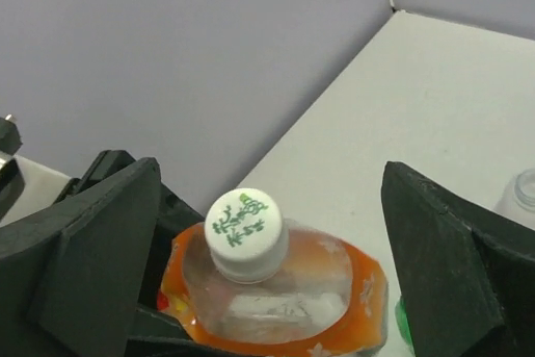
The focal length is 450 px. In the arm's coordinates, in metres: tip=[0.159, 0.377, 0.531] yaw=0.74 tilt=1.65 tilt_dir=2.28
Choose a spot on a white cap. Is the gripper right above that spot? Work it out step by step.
White cap: pixel (246, 229)
Going straight down, the gripper lands at: (336, 265)
Gap right in the picture ≈ -0.020 m
Gap up in the picture ≈ -0.004 m
Picture right, in the arm's axes = (cos(yaw), sin(yaw)) = (cos(0.74), sin(0.74)) = (0.738, 0.674)
Picture up, in the arm's axes = (-sin(yaw), cos(yaw)) = (-0.674, 0.738)
Move = gap right · picture right + gap up · picture up = -0.020 · (0.738, 0.674) + (-0.004) · (-0.674, 0.738) = (-0.012, -0.016) m
Target = tip + move = (0.159, 0.377) + (-0.012, -0.016) = (0.147, 0.361) m
Distance to move = √((-0.012)² + (-0.016)²) = 0.02000 m
Lined up (within 0.02 m)? 0.02000 ≥ 0.02, so no
